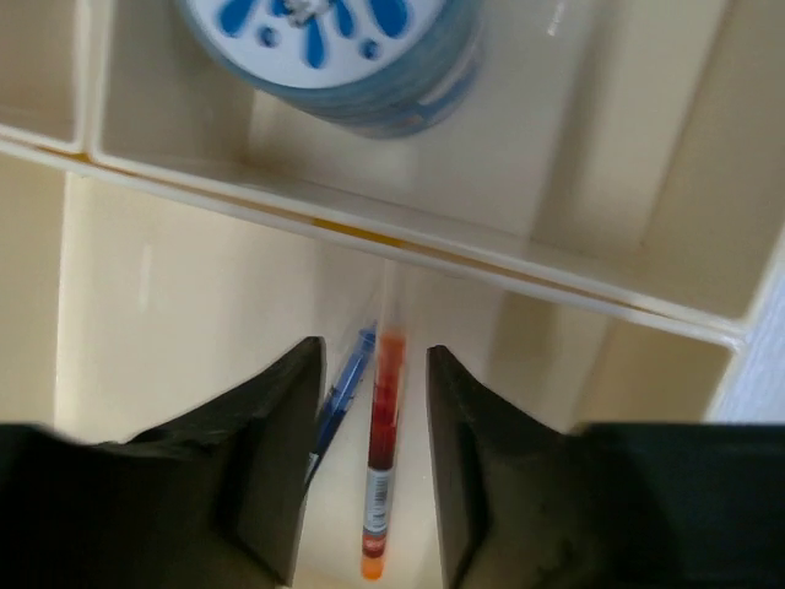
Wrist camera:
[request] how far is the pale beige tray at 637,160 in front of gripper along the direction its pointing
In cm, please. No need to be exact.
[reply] 5 centimeters
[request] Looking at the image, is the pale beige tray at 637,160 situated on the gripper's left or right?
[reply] Right
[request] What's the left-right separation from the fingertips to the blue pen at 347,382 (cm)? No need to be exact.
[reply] Left 1 centimeter
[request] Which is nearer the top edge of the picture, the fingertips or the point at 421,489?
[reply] The fingertips
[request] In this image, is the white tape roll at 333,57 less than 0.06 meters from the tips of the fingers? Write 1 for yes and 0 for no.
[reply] 0
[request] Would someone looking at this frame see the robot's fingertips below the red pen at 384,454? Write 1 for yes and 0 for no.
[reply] 0
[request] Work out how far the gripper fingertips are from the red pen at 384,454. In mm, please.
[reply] 56 millimeters
